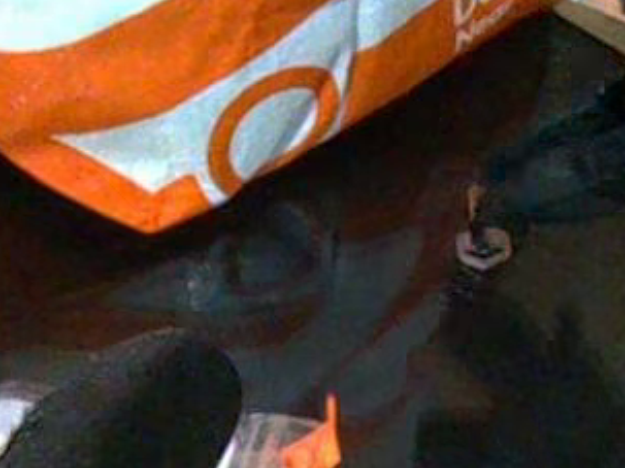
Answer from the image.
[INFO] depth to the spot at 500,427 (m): 0.258
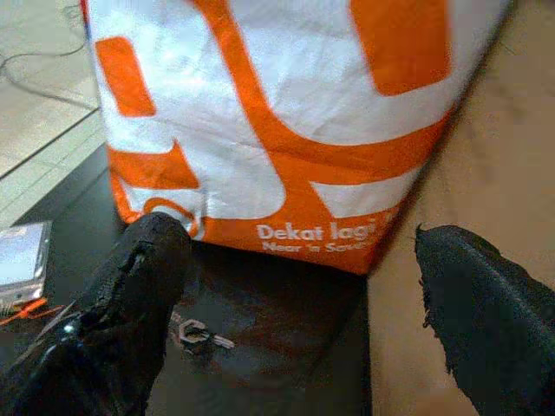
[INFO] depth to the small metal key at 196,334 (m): 0.265
